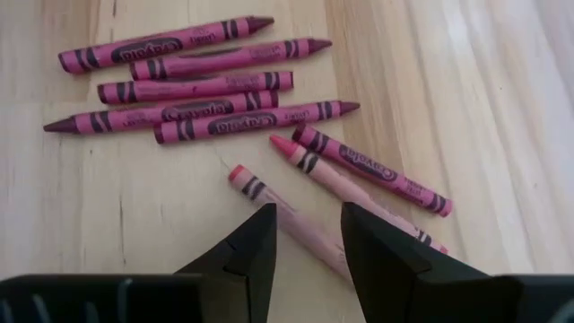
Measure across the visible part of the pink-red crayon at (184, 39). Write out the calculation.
True size ≈ 9.2 cm
Opposite edges: (61, 64), (272, 22)
Apparent size = sqrt((272 - 61)^2 + (64 - 22)^2) = 215 px
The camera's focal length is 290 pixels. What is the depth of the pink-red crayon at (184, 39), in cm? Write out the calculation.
Depth = focal length * true size / apparent size = 290 * 9.2 / 215 = 12.4 cm
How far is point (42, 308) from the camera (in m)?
0.034
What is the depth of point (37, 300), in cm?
3.4
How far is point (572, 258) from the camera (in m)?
0.147
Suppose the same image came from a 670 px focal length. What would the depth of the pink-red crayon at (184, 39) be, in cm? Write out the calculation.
Depth = focal length * true size / apparent size = 670 * 9.2 / 215 = 28.7 cm
